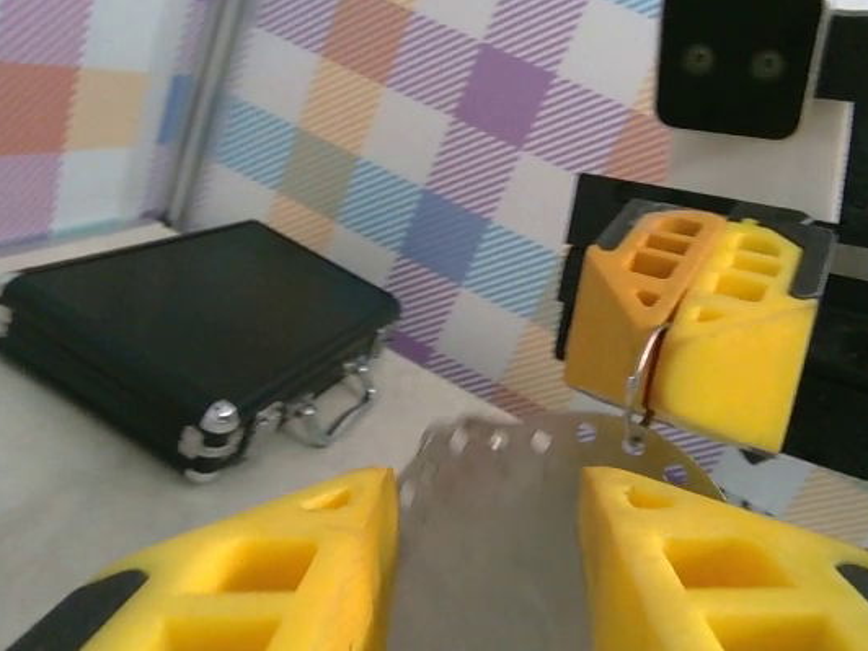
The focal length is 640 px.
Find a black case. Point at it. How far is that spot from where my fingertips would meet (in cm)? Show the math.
Where the fingertips would meet: pixel (487, 503), depth ≈ 9.3 cm
Black case: pixel (203, 340), depth ≈ 47.4 cm
Forward = object depth − fingertip depth = 47.4 − 9.3 = 38.1 cm
Right of the fingertips ≈ -20.8 cm
Down from the fingertips ≈ 2.3 cm
Straight-line distance = √(forward² + right² + down²) = √(38.1² + (-20.8)² + 2.3²) = 43.5 cm
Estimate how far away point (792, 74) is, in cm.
16.6
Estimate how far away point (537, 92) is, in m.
0.698
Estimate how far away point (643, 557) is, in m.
0.066
